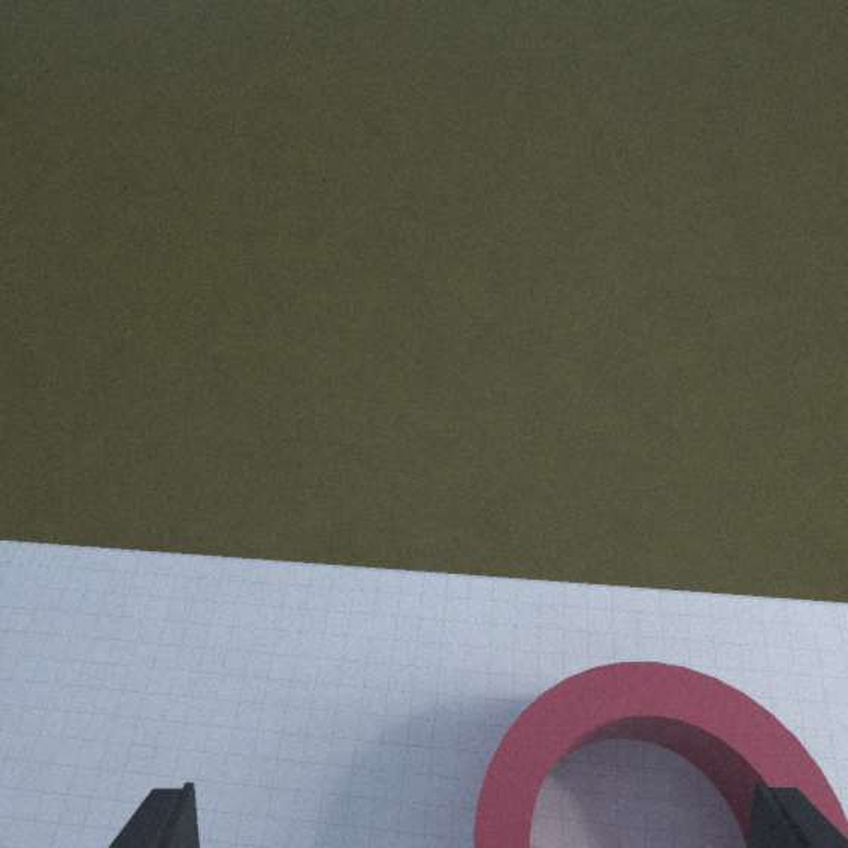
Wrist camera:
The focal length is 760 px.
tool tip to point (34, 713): 9.4 inches
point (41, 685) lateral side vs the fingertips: left
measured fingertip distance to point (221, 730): 7.4 inches
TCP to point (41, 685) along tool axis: 6.2 inches
